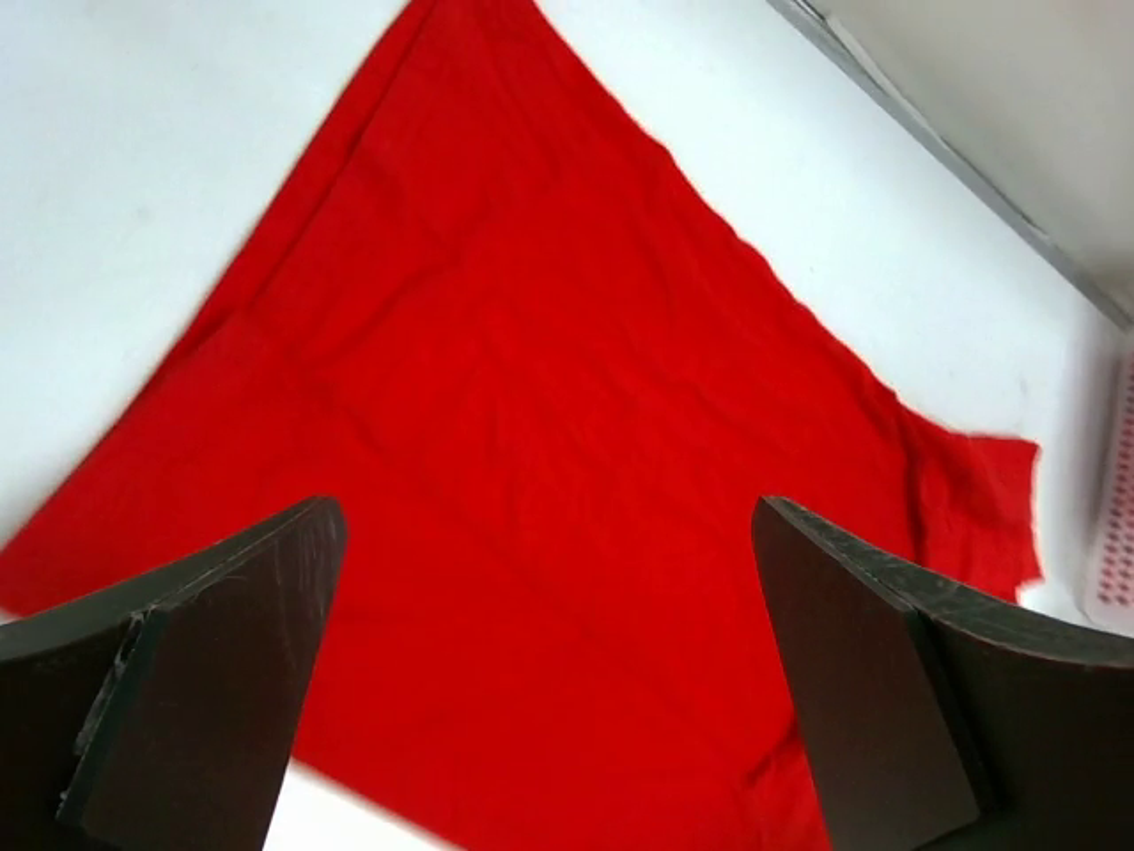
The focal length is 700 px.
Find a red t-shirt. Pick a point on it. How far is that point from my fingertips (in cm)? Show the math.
Where the fingertips would meet: pixel (544, 511), depth ≈ 14.9 cm
Red t-shirt: pixel (489, 332), depth ≈ 33.2 cm
Ahead = object depth - fingertip depth = 33.2 - 14.9 = 18.3 cm
Right of the fingertips ≈ -3.3 cm
Down from the fingertips ≈ -6.5 cm
Total distance = √(ahead² + right² + down²) = √(18.3² + (-3.3)² + (-6.5)²) = 19.7 cm
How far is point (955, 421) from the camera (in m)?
0.51
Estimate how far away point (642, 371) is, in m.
0.37
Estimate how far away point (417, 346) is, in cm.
31.4
